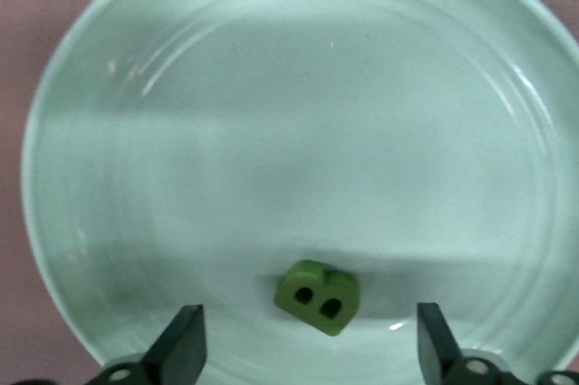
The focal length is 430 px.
Question: narrower than 80 mm, the green letter? Return a boolean.
Answer: True

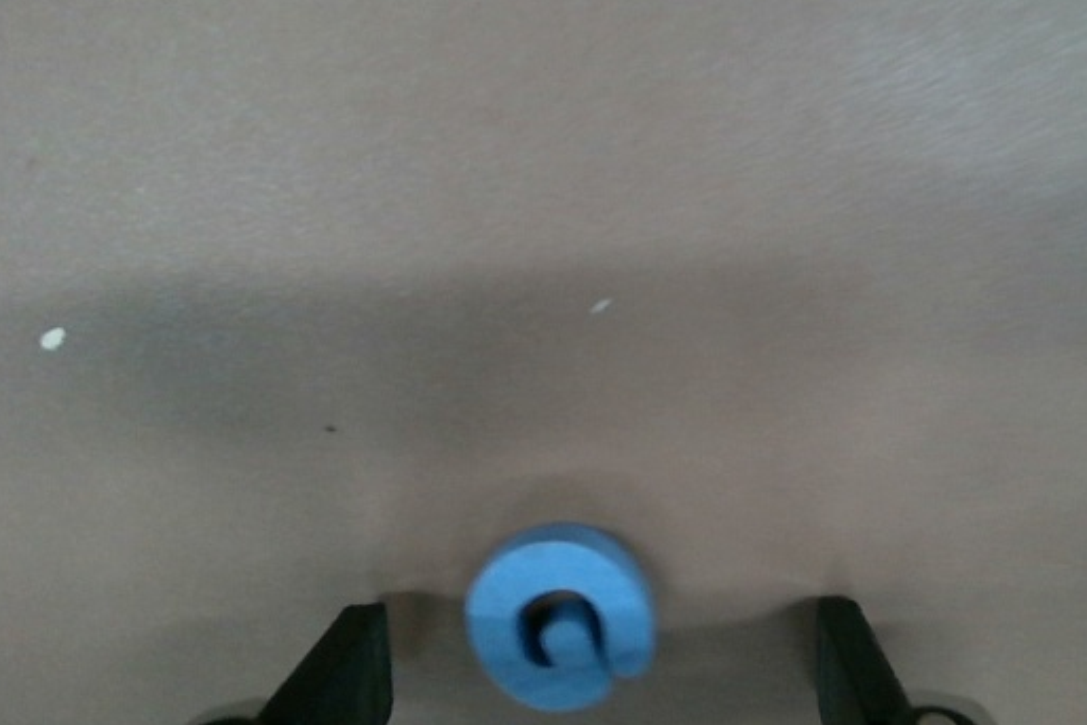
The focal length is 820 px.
Question: narrower than 10 mm, the small round blue letter? Return a boolean.
Answer: False

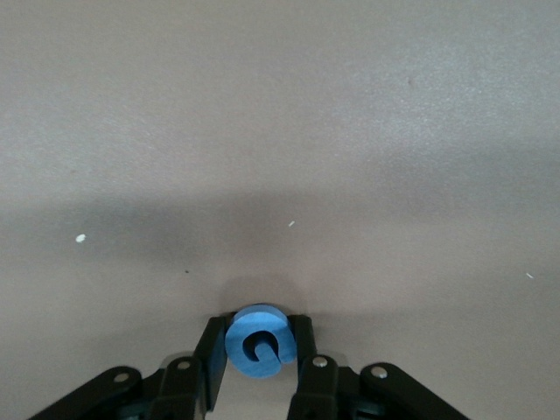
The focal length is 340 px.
Question: narrower than 70 mm, the small round blue foam letter? Return a boolean.
Answer: True

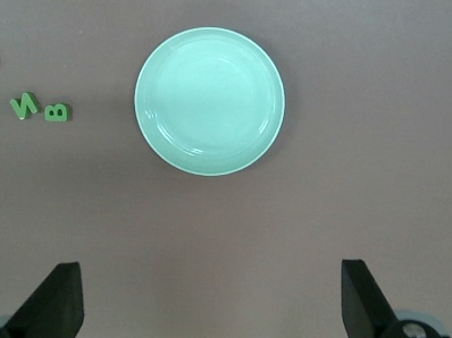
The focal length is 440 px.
Question: narrower than 130 mm, the green plate? Return a boolean.
Answer: False

